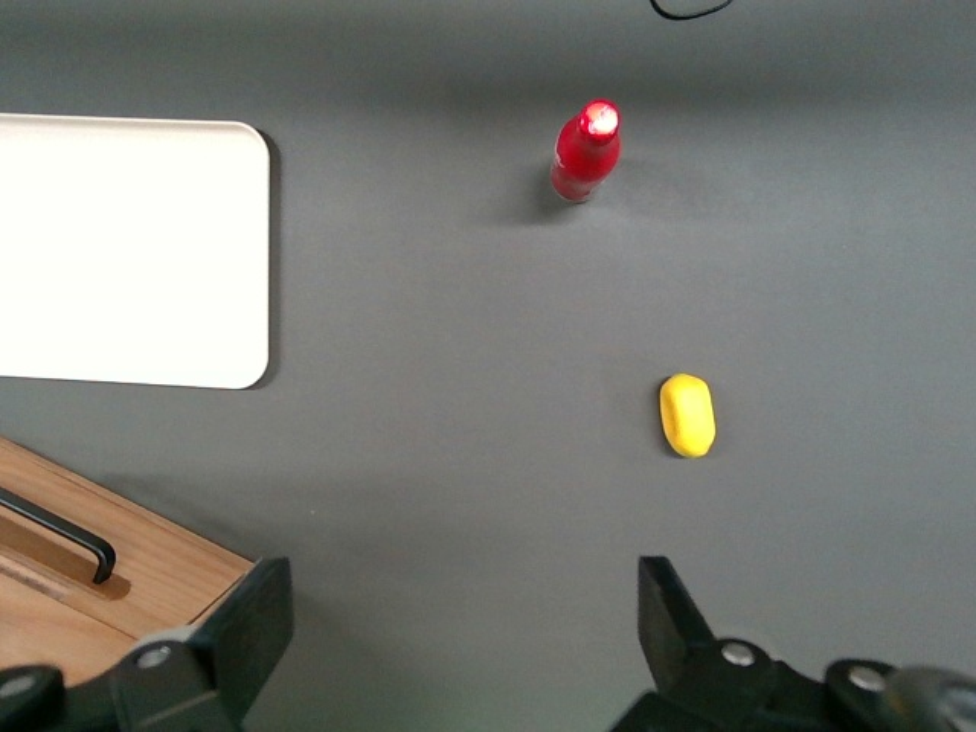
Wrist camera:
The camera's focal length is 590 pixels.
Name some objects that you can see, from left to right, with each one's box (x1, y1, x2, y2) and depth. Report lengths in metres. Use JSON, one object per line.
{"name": "white tray", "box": [0, 114, 270, 389], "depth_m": 0.597}
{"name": "red bottle", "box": [551, 99, 621, 203], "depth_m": 0.425}
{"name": "yellow block", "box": [660, 374, 715, 458], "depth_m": 0.554}

